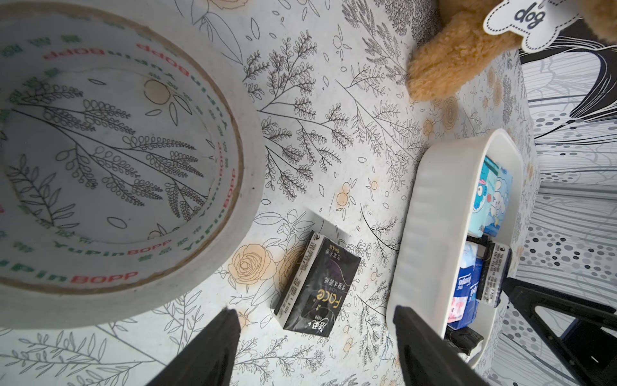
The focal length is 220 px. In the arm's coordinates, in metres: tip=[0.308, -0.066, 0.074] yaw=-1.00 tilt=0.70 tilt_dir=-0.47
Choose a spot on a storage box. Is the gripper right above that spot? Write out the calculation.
Storage box: at (433, 234)
Going straight down, the gripper lands at: (254, 262)
Error right in the image ≈ 0.165 m
Error up in the image ≈ -0.002 m
Image right, in the arm's axes = (cos(yaw), sin(yaw)) = (cos(-1.00), sin(-1.00)) = (0.540, -0.841)
Image up, in the arm's axes = (-sin(yaw), cos(yaw)) = (0.841, 0.540)
Move = error right × image right + error up × image up = 0.165 × (0.540, -0.841) + (-0.002) × (0.841, 0.540) = (0.087, -0.140) m
New position = tip + move = (0.308, -0.066) + (0.087, -0.140) = (0.395, -0.206) m
Length of the move = √(0.087² + (-0.140)²) = 0.165 m
Lined up (within 0.02 m)? 0.165 ≥ 0.02, so no
